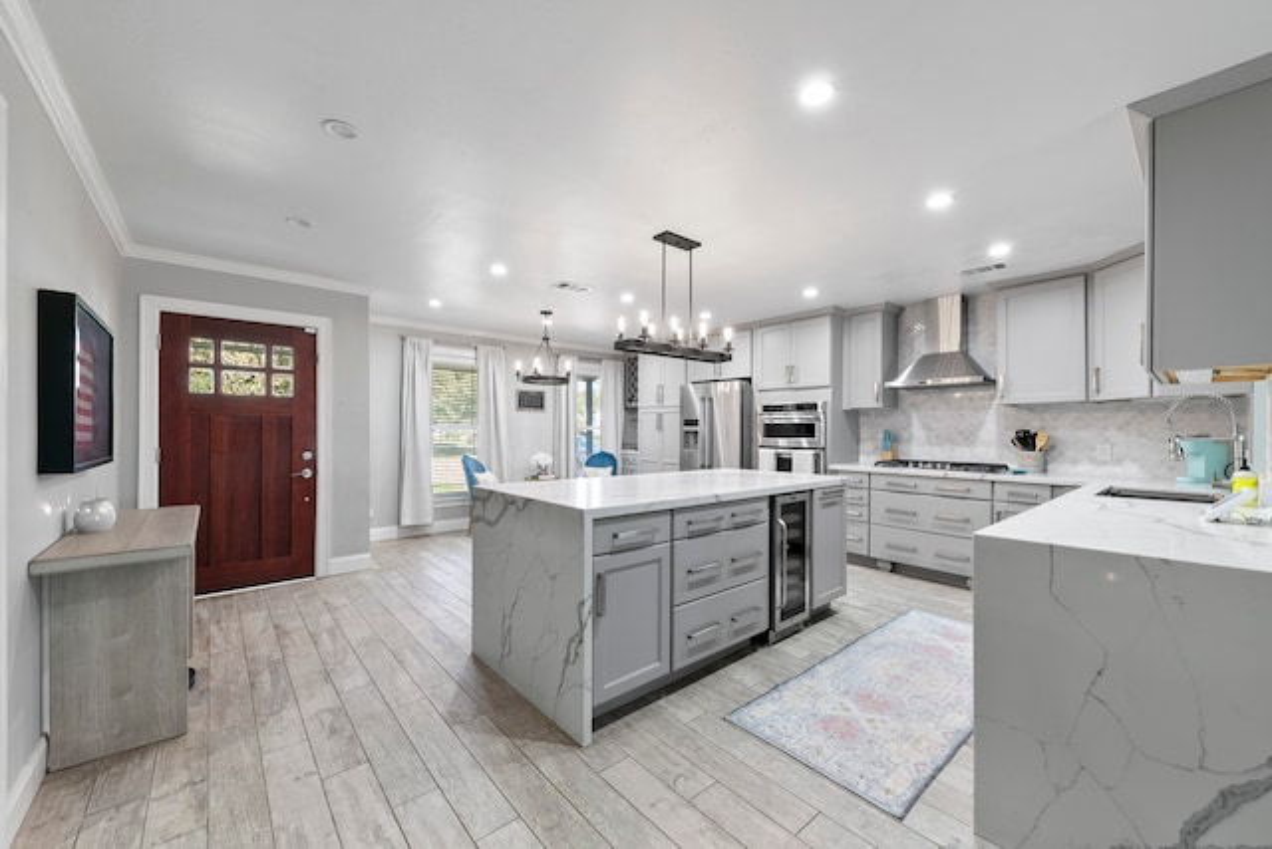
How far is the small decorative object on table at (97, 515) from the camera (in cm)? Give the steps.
Opposite edges: (73, 515), (117, 515)
Actual size ~ 19.7 cm
Size in the image = 117 - 73 = 44 px
Focal length ~ 520 px
Distance from the camera = focal length * actual size / size in the image = 520 * 19.7 / 44 = 232.8 cm
